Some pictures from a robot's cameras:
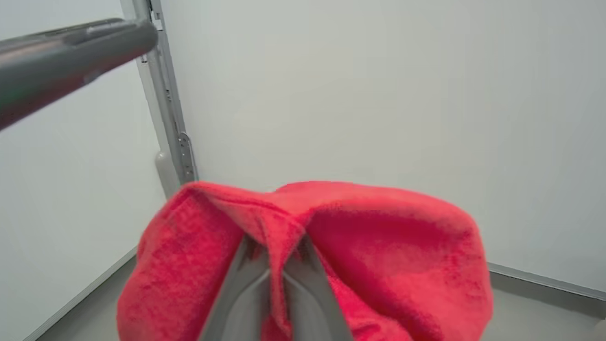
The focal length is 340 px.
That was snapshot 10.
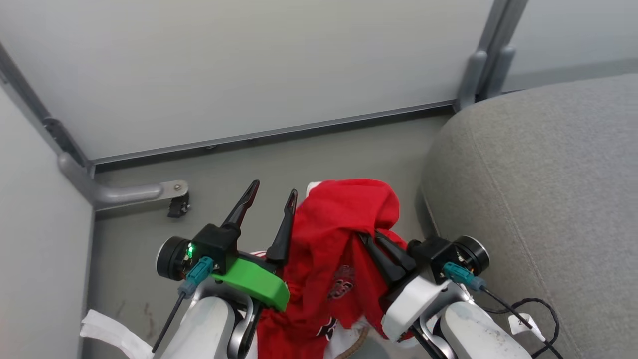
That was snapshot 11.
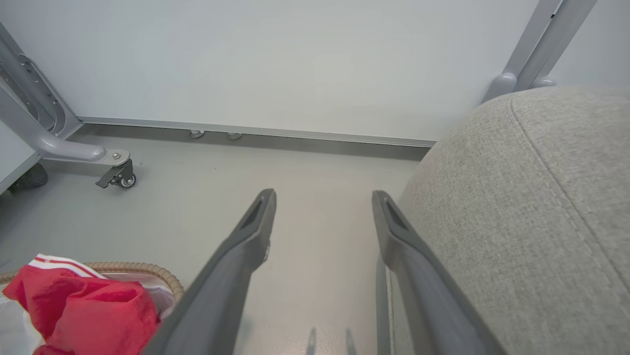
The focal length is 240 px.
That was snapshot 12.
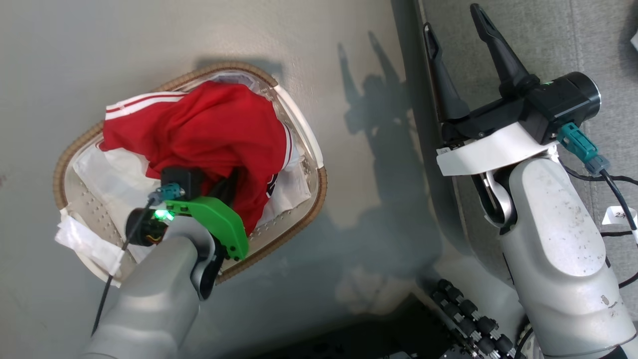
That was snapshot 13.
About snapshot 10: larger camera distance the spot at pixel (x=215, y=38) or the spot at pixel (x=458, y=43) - the spot at pixel (x=215, y=38)
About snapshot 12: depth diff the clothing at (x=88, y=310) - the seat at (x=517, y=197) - 0.081 metres
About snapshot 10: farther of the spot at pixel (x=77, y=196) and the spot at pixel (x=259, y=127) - the spot at pixel (x=259, y=127)
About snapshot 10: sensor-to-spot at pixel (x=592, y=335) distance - 0.376 metres
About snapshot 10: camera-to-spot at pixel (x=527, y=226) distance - 0.601 metres
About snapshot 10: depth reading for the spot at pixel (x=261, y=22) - 0.610 metres
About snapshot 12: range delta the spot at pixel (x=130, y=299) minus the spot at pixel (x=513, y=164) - 0.085 metres
